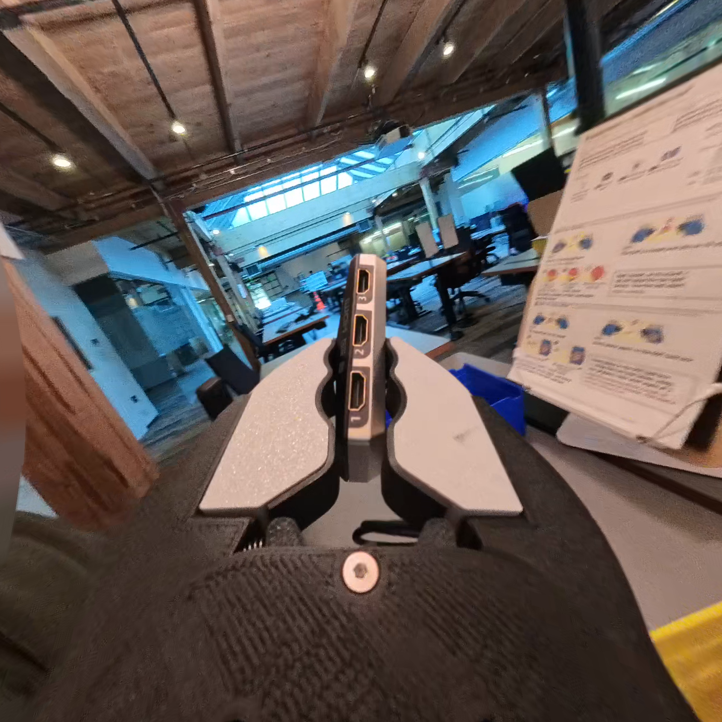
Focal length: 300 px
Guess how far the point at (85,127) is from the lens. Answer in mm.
3213 mm
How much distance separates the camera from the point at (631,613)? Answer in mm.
49 mm
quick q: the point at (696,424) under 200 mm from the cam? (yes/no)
no
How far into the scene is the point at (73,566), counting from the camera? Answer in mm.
395 mm
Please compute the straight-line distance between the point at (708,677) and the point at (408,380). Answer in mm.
361 mm
